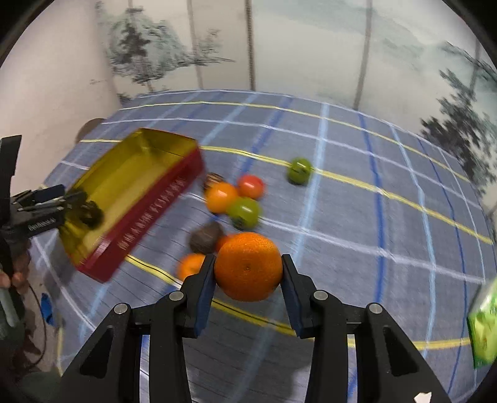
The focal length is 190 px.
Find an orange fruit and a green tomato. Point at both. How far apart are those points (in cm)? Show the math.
Orange fruit: pixel (247, 266), depth ~ 9.4 cm
Green tomato: pixel (244, 213), depth ~ 19.9 cm
Gap across the image ~ 2.5 cm
Depth gap = 19.9 - 9.4 = 10.5 cm
Straight-line distance = sqrt(gap across the image**2 + depth gap**2) = sqrt(2.5**2 + 10.5**2) = 10.8 cm
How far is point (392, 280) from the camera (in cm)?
16.4
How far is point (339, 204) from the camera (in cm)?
23.6
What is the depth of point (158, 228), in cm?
22.6
